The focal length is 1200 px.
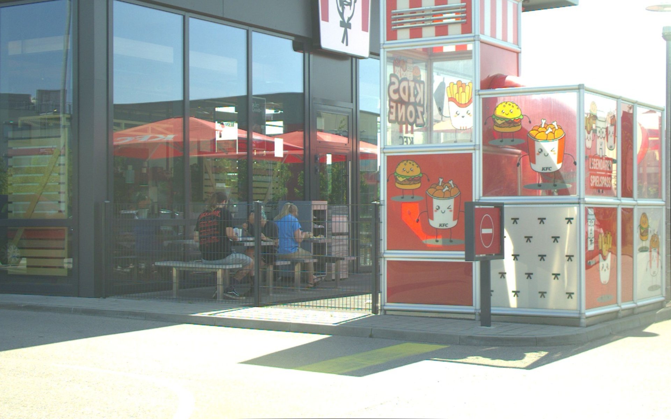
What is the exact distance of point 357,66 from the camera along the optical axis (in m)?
21.4

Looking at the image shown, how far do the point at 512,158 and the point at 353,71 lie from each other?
8172 mm

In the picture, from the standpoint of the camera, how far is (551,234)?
12804 mm

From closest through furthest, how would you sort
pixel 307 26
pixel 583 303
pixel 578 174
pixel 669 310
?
pixel 583 303
pixel 578 174
pixel 669 310
pixel 307 26

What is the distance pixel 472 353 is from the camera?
37.1ft

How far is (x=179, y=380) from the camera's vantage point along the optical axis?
961cm

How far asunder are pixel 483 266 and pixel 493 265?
2.72 feet

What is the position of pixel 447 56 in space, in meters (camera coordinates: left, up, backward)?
(-1.41, 1.82, -14.75)

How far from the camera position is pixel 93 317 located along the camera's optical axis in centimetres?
1410

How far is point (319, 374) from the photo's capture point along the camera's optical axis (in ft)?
32.8

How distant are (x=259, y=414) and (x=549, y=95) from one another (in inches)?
237

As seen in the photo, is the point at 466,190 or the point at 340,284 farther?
the point at 340,284

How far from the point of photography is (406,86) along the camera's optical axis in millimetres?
14124

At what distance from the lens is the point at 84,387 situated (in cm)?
929

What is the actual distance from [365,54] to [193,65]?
4773 millimetres

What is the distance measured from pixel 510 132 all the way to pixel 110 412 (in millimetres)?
6312

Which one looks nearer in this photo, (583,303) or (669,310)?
(583,303)

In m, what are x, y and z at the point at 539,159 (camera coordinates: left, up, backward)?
(-2.49, 0.55, -14.45)

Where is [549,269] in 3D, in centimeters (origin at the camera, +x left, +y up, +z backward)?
(-232, -69, -1284)

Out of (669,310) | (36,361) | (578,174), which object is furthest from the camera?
(669,310)

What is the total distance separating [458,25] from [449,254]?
254 centimetres

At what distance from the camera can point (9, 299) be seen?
15669 mm
